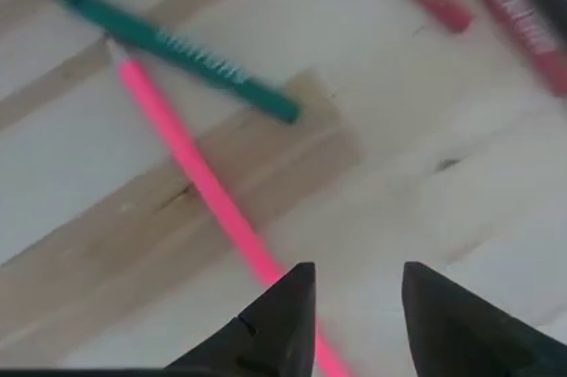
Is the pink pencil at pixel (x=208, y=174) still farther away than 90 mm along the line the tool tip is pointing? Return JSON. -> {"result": false}
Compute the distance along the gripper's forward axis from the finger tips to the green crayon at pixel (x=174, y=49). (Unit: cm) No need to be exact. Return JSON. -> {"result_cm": 6}
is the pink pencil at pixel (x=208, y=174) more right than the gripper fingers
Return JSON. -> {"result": false}
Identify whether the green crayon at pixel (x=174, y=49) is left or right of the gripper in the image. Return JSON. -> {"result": "left"}
